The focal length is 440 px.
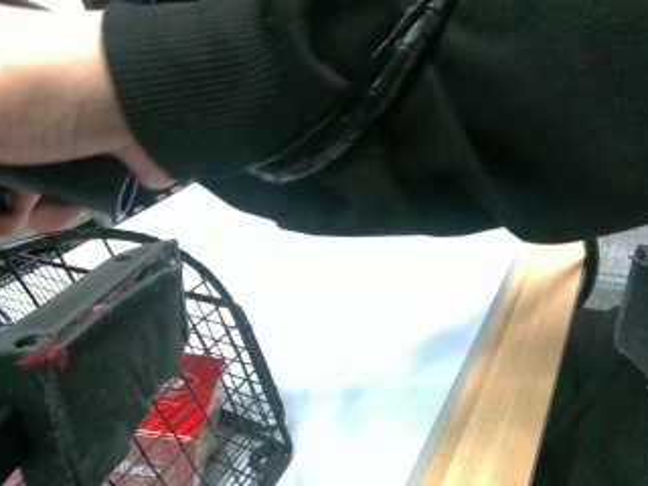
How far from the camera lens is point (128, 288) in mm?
74

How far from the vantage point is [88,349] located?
65 mm

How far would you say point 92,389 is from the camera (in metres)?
0.066

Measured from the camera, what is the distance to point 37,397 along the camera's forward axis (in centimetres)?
5.9
